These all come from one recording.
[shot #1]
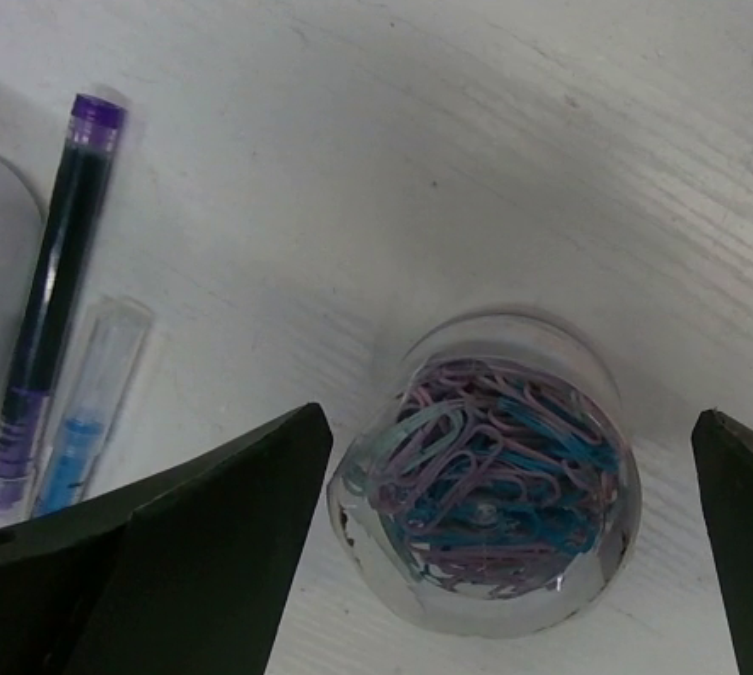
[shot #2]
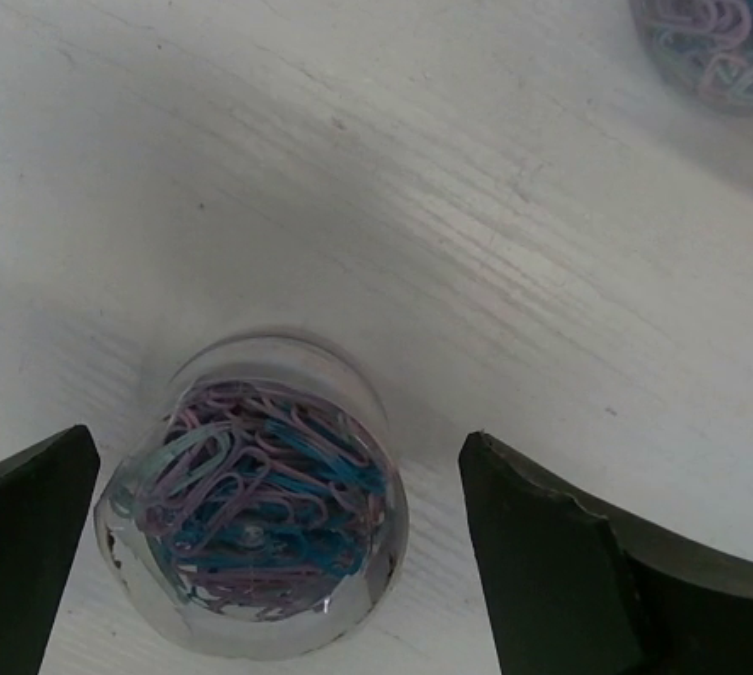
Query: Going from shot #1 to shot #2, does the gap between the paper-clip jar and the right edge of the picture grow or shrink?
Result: grow
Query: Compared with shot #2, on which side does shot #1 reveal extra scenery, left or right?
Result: left
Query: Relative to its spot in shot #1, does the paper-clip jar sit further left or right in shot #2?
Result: left
